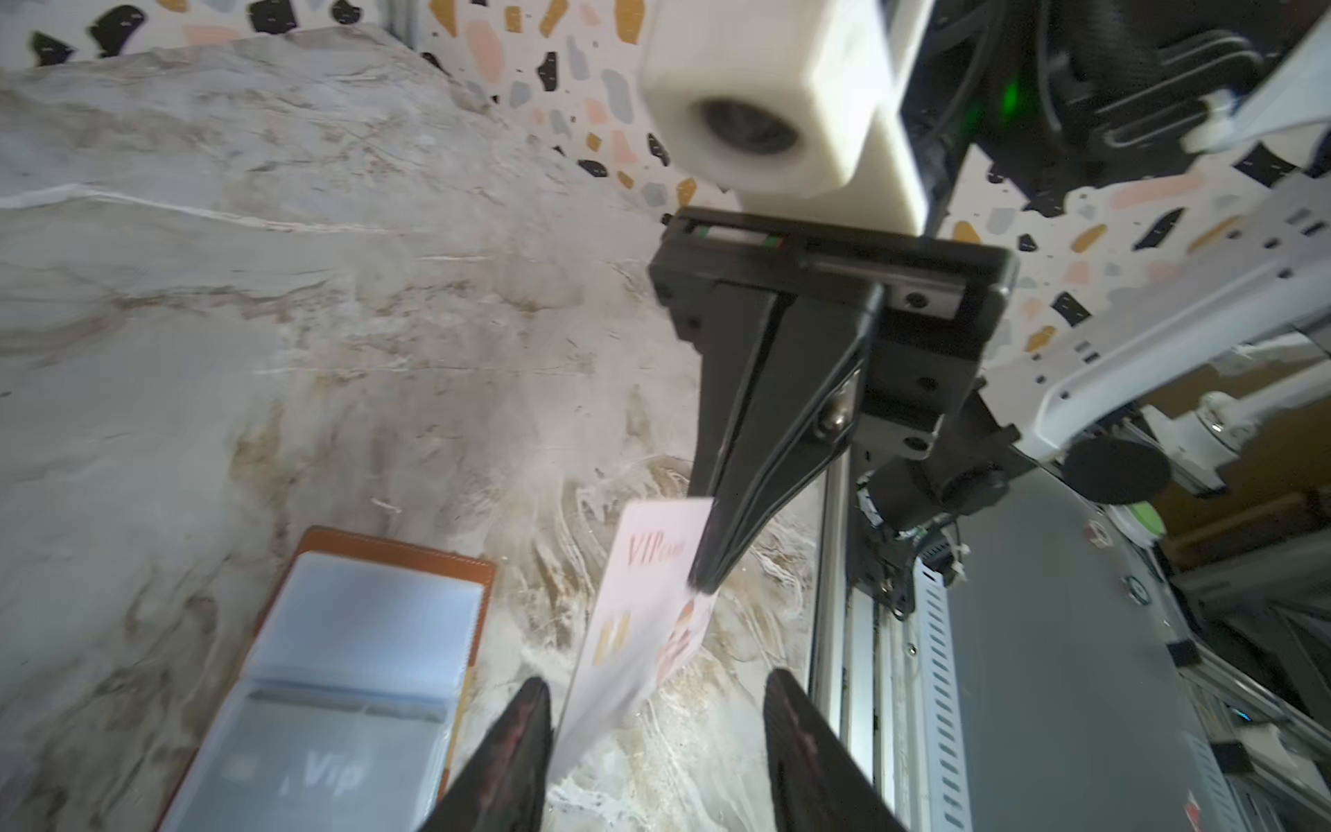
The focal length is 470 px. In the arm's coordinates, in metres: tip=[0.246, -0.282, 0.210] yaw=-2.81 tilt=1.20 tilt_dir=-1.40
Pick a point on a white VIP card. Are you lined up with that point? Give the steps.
White VIP card: pixel (642, 612)
Spot straight below the gripper: (619, 729)
Error right in the picture: about -0.002 m
Error up in the picture: about 0.019 m
Picture right, in the arm's axes = (cos(yaw), sin(yaw)) = (cos(-2.81), sin(-2.81)) = (-0.946, -0.326)
Picture up, in the arm's axes = (-sin(yaw), cos(yaw)) = (0.326, -0.946)
Move = error right * picture right + error up * picture up = -0.002 * (-0.946, -0.326) + 0.019 * (0.326, -0.946) = (0.008, -0.017) m
Goal = tip + move = (0.246, -0.282) + (0.008, -0.017) = (0.254, -0.299) m
Length of the move = sqrt(0.008^2 + (-0.017)^2) = 0.019 m
Lined up (within 0.02 m)? 0.019 < 0.02, so yes
